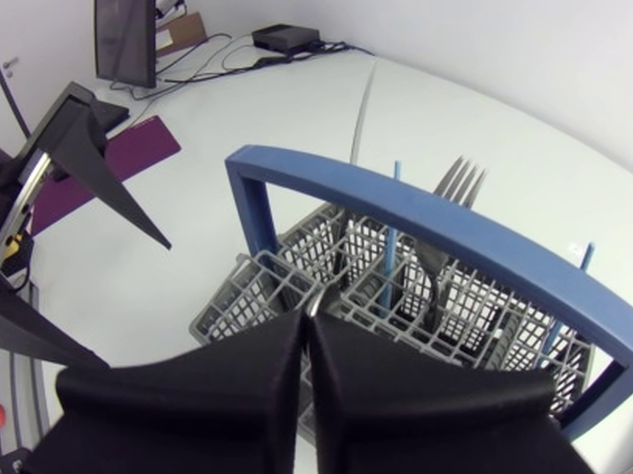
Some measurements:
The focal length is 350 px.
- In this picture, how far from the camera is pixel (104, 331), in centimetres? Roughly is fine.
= 35
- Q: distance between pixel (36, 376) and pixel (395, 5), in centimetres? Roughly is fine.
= 97
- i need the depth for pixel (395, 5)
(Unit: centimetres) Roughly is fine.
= 69
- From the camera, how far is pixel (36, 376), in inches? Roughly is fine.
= 12
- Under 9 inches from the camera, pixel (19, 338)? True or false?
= true
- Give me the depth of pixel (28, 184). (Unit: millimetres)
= 139
